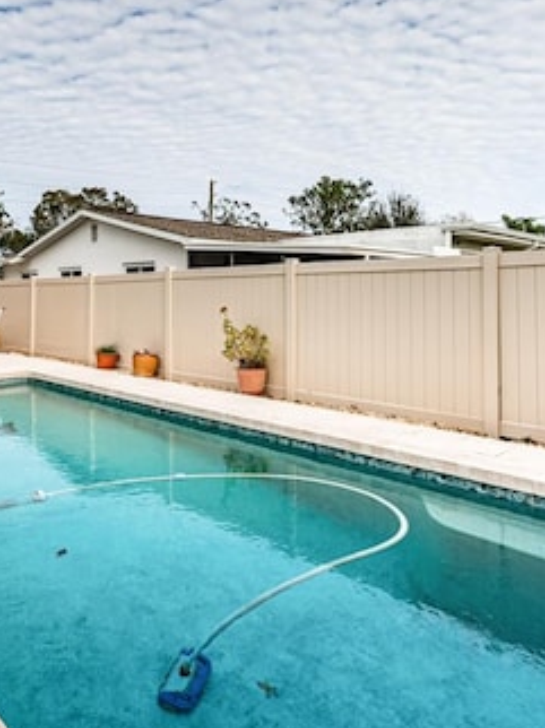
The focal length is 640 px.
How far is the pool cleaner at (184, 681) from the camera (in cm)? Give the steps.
Edge pixels: (202, 649), (169, 712)
Real size: about 32.2 cm
Apparent size = sqrt((202 - 169)^2 + (712 - 649)^2) = 71 px
Distance from the camera = focal length * real size / apparent size = 640 * 32.2 / 71 = 290.3 cm
